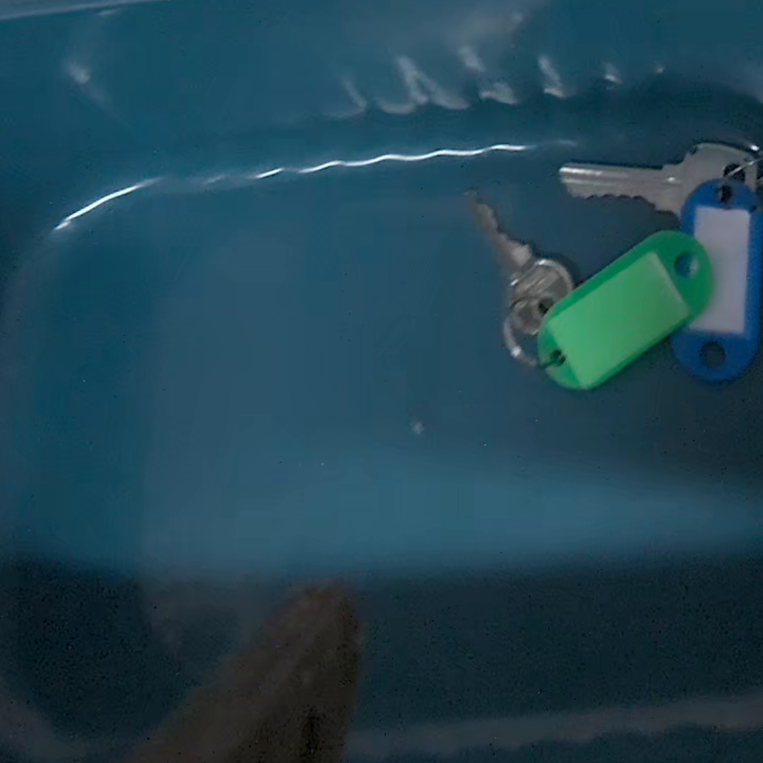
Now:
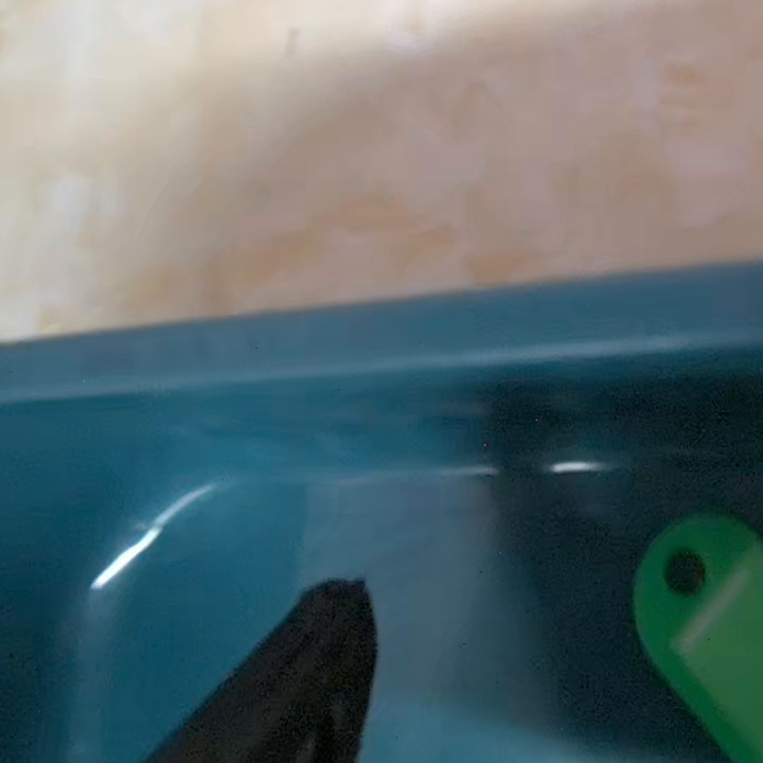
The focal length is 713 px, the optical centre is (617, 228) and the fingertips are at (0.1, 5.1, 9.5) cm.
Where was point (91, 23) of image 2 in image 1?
out of view
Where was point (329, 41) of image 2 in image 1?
out of view
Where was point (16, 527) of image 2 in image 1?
[1, 192]
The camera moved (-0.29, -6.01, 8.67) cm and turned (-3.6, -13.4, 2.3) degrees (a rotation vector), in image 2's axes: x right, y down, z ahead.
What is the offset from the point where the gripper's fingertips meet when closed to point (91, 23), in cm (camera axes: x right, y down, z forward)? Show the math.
Same point in image 1: out of view, so can't triangulate
Estimated depth ~ 17.3 cm
Right of the camera ~ -12.8 cm
Down from the camera ~ -4.6 cm
Offset = (right, down, depth) - fingertips = (-12.8, -4.6, 17.3) - (0.1, 5.1, 9.5) = (-12.9, -9.7, 7.8) cm
Is that point where the fingertips would close? no
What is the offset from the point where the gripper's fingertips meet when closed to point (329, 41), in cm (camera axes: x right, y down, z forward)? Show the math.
Same point in image 1: out of view, so can't triangulate
Estimated depth ~ 15.1 cm
Right of the camera ~ -6.1 cm
Down from the camera ~ -3.7 cm
Offset = (right, down, depth) - fingertips = (-6.1, -3.7, 15.1) - (0.1, 5.1, 9.5) = (-6.2, -8.8, 5.6) cm
Is that point where the fingertips would close? no
